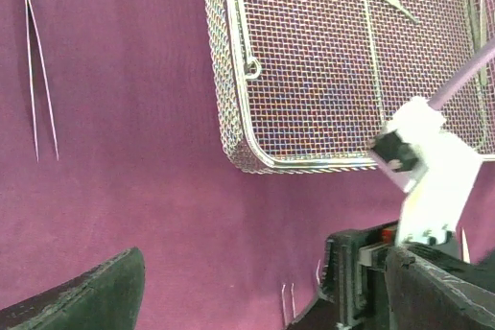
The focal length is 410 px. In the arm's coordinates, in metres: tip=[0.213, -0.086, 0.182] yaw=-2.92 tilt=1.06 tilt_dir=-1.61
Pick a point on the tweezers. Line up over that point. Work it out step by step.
Tweezers: pixel (28, 1)
Going straight down, the gripper lands at: (169, 257)
Offset right in the picture ~ -0.102 m
Offset up in the picture ~ 0.177 m
Picture right, in the arm's axes = (cos(yaw), sin(yaw)) = (cos(-2.92), sin(-2.92)) = (-0.976, -0.220)
Picture up, in the arm's axes = (-sin(yaw), cos(yaw)) = (0.220, -0.976)
Move = offset right * picture right + offset up * picture up = -0.102 * (-0.976, -0.220) + 0.177 * (0.220, -0.976) = (0.138, -0.150) m
New position = tip + move = (0.213, -0.086) + (0.138, -0.150) = (0.351, -0.236) m
Distance to move = sqrt(0.138**2 + (-0.150)**2) = 0.204 m
Lined up before the move (within 0.02 m)? 0.204 >= 0.02, so no
